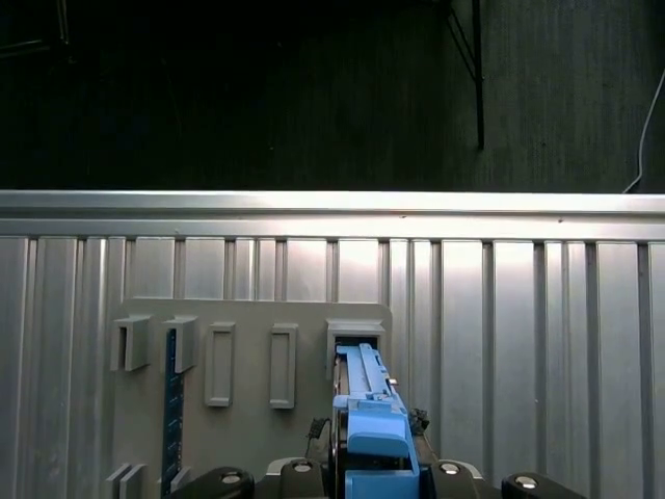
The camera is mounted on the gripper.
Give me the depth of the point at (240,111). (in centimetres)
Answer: Roughly 112.5 cm
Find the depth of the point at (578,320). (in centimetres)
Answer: Roughly 31.1 cm
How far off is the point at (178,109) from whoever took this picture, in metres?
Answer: Roughly 1.135 m
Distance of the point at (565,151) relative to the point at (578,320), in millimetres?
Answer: Roughly 946 mm
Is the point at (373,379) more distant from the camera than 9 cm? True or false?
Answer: True
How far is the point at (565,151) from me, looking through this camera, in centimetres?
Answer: Roughly 108.6 cm
